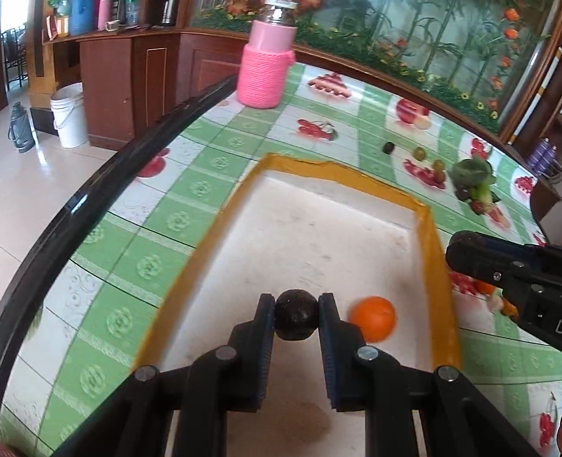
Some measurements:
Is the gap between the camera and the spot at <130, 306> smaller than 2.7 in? no
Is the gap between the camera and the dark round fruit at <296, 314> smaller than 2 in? no
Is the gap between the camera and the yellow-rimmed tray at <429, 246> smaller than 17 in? yes
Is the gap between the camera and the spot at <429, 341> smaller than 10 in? yes
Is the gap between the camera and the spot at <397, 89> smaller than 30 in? no
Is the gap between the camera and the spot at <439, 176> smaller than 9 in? no
